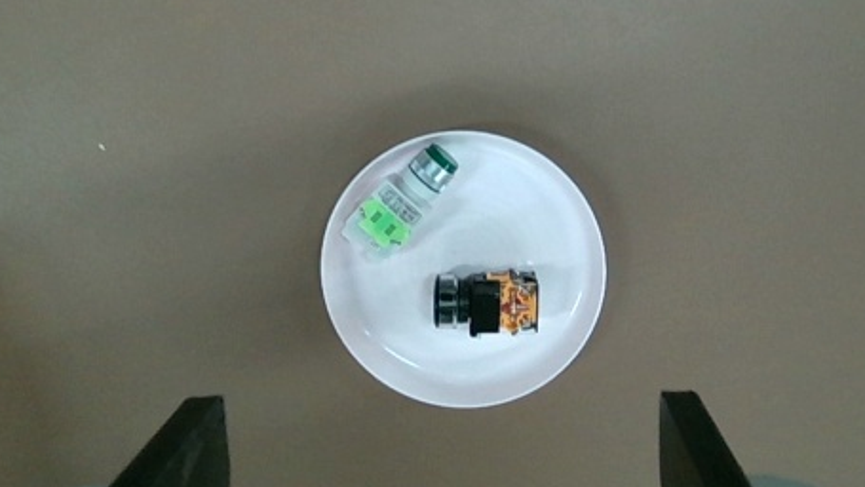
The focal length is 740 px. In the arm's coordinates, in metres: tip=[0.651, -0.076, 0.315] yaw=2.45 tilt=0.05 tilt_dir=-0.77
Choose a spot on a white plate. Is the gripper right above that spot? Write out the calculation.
White plate: at (510, 212)
Spot straight below the gripper: (493, 176)
Gap right in the image ≈ 0.012 m
Gap up in the image ≈ -0.024 m
Image right, in the arm's axes = (cos(yaw), sin(yaw)) = (cos(2.45), sin(2.45)) = (-0.770, 0.638)
Image up, in the arm's axes = (-sin(yaw), cos(yaw)) = (-0.638, -0.770)
Move = gap right × image right + gap up × image up = 0.012 × (-0.770, 0.638) + (-0.024) × (-0.638, -0.770) = (0.006, 0.026) m
Goal = tip + move = (0.651, -0.076) + (0.006, 0.026) = (0.657, -0.050) m
Distance to move = √(0.006² + 0.026²) = 0.027 m
Lined up (within 0.02 m)? 0.027 ≥ 0.02, so no
